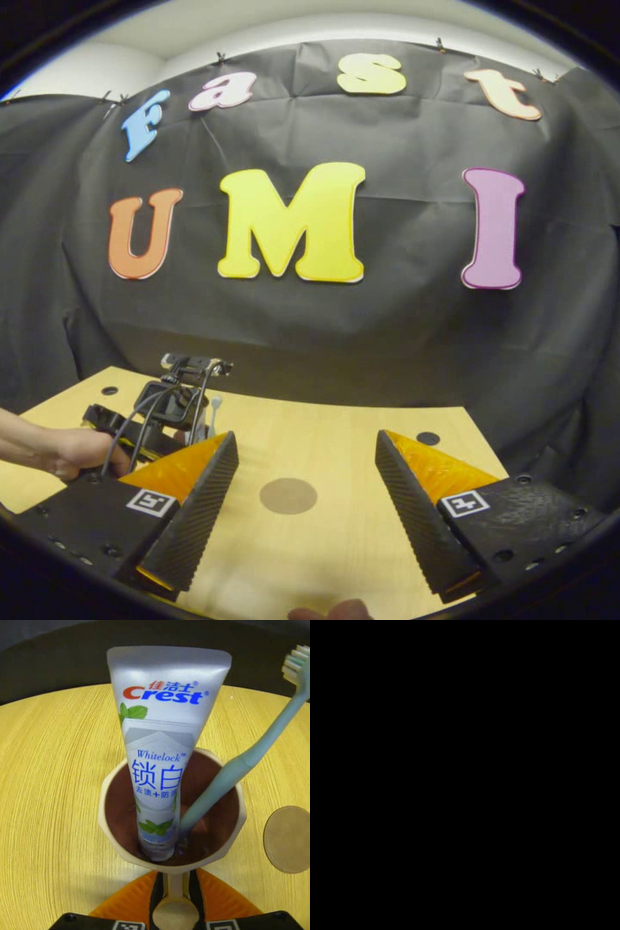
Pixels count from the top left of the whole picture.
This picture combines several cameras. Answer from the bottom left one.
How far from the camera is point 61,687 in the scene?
36.3 cm

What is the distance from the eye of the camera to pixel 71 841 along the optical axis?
223 mm

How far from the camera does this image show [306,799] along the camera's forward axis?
0.239m

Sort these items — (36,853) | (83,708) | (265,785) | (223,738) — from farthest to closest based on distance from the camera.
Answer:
(83,708) → (223,738) → (265,785) → (36,853)

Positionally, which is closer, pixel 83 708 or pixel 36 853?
pixel 36 853

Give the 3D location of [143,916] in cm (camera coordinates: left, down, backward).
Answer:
(0.9, 7.8, -7.1)

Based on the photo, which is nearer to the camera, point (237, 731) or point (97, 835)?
point (97, 835)

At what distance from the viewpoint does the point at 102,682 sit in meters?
0.366

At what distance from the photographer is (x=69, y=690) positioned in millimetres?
394

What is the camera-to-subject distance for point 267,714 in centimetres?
33.6

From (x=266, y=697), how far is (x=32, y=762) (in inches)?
20.01

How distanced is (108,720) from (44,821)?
0.224 meters

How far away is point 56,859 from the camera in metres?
0.209

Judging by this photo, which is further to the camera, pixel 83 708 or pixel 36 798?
pixel 83 708

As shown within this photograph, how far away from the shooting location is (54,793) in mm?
261

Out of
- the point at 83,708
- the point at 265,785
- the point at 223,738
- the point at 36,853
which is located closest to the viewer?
the point at 36,853

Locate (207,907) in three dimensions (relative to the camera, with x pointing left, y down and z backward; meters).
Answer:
(-0.025, 0.077, -0.073)

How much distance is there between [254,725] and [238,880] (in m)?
0.305

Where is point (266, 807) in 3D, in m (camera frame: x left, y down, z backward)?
(-0.157, 0.050, -0.236)

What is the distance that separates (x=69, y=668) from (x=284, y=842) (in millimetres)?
521

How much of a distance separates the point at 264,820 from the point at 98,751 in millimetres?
274

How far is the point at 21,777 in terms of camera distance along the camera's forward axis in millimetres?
279

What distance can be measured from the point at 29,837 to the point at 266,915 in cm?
29.2
